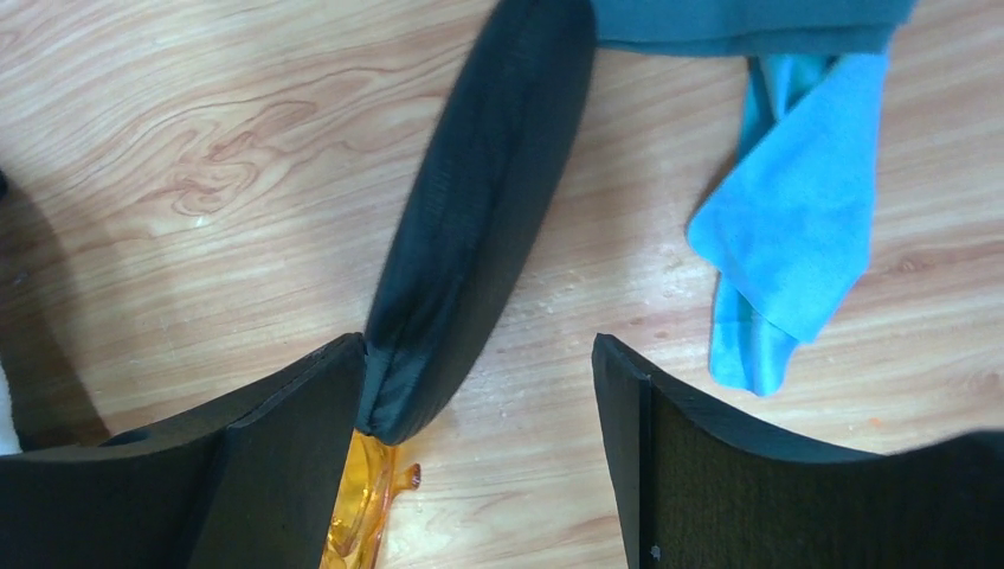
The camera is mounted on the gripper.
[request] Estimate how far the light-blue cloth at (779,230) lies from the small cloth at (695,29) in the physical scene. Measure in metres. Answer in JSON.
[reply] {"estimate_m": 0.072}
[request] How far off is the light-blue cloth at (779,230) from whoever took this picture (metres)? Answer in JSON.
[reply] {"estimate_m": 0.172}
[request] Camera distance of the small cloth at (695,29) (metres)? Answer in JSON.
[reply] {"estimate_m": 0.163}
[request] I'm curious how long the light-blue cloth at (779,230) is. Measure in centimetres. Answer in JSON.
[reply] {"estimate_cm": 11.7}
